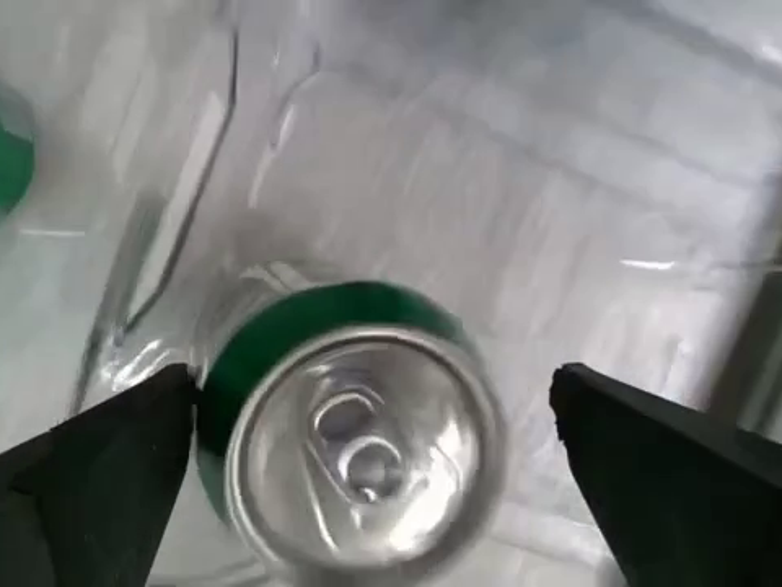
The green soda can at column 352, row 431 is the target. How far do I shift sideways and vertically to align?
0.5 centimeters left, then 1.1 centimeters down.
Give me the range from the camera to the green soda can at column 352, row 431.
11.2 centimeters.
